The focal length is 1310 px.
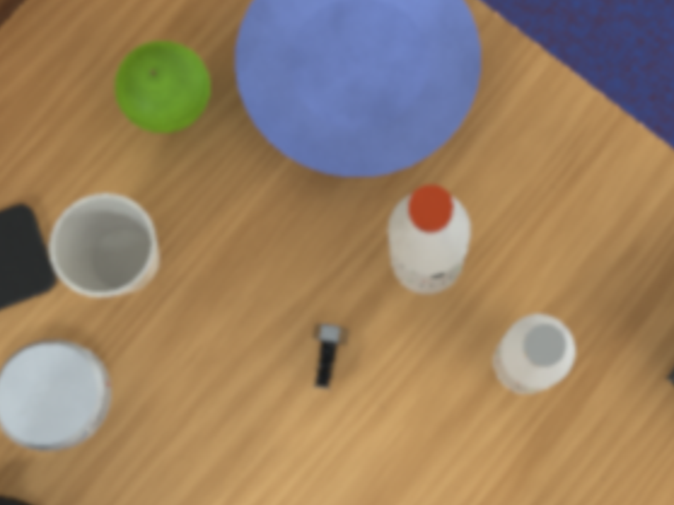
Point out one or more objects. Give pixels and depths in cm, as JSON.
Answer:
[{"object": "plate", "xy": [358, 59], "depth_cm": 111.6}, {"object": "cup", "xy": [105, 247], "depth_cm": 110.4}, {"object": "bottle", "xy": [428, 240], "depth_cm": 90.4}]

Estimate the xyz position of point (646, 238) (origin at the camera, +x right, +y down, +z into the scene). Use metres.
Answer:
(0.260, -0.011, 1.083)

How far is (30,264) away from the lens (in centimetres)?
110.1

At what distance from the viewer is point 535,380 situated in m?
0.95

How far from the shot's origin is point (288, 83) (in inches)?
43.89

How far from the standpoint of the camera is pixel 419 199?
0.86 metres

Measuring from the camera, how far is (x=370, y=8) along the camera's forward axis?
1122 millimetres

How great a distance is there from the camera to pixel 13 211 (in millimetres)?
1108

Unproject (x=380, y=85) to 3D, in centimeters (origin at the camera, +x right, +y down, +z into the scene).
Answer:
(3.7, -14.2, 111.1)

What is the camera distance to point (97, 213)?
1.06 metres

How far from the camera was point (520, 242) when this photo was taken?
3.570 feet
